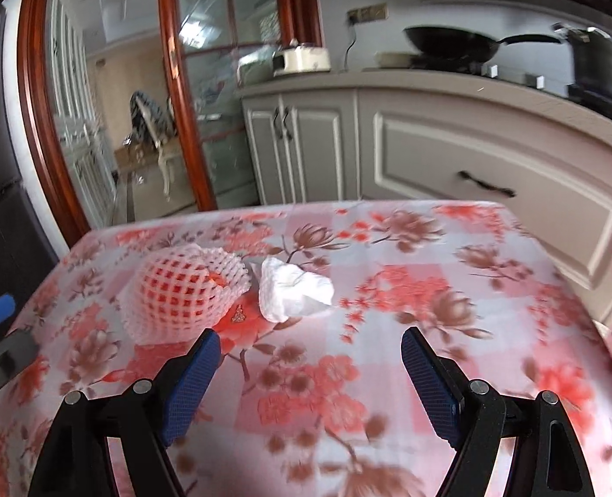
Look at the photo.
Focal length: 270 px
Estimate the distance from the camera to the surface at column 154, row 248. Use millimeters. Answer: 347
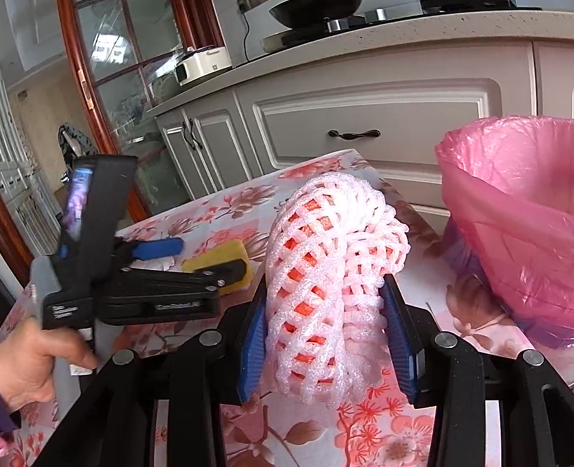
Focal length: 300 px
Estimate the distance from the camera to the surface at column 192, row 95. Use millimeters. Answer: 919
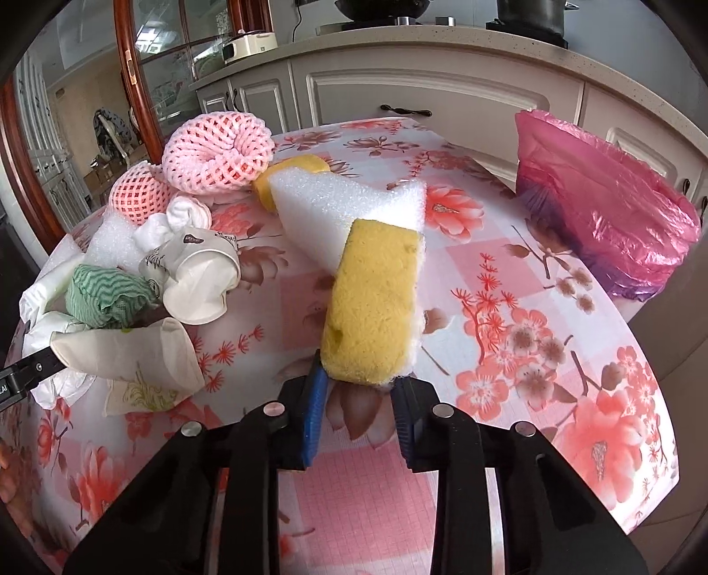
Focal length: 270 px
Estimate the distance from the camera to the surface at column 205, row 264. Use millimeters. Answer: 134
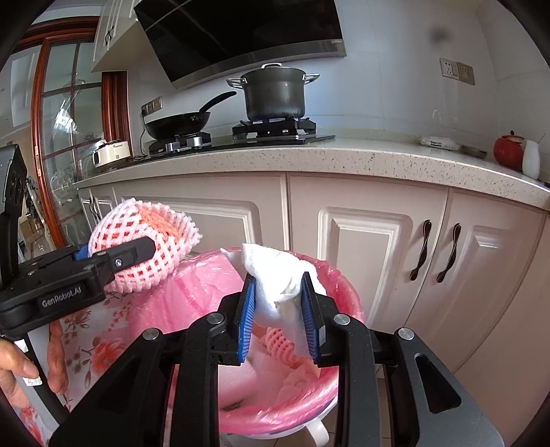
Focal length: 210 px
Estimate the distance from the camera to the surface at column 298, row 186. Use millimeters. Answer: 376
